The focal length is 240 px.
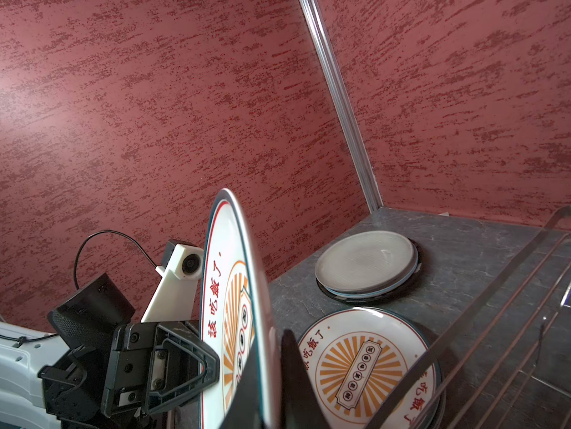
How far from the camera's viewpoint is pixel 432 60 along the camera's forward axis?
19.87 inches

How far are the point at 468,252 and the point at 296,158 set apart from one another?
467 mm

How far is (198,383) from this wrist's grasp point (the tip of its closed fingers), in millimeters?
135

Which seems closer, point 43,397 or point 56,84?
point 43,397

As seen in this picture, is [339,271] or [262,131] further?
[262,131]

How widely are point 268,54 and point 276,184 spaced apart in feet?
1.132

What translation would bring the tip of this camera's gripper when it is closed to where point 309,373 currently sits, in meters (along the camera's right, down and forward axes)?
(0.043, 0.178, 0.282)

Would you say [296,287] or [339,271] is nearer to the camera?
[339,271]

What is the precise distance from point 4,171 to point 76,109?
0.630 ft

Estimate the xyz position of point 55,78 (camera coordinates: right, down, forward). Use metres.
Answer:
(-0.509, -0.281, 0.492)

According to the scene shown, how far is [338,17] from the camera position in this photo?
0.645 metres

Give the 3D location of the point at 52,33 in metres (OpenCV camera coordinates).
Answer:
(-0.507, -0.368, 0.482)

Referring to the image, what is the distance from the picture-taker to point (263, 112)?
0.685 m

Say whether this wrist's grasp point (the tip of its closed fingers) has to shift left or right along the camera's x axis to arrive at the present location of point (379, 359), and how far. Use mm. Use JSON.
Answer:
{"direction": "right", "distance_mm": 139}

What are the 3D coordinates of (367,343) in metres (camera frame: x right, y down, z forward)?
(0.124, 0.185, 0.384)

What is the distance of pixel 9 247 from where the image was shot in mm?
496

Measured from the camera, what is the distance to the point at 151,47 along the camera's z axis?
55.7cm

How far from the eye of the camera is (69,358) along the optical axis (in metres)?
0.271

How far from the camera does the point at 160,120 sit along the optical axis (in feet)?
1.912

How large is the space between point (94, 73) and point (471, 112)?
0.814 metres

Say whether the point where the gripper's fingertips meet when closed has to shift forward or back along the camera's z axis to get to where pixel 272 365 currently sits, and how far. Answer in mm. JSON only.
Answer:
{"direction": "back", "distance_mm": 29}

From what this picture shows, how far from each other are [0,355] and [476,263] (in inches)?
27.63

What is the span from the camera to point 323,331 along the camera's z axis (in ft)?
1.391

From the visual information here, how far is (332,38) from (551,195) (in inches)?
23.84

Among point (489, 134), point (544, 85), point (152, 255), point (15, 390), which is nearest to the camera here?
point (15, 390)

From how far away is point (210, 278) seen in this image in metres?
0.194

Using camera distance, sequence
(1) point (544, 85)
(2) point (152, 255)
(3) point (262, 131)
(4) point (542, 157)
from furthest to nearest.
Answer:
(3) point (262, 131) > (2) point (152, 255) > (4) point (542, 157) > (1) point (544, 85)
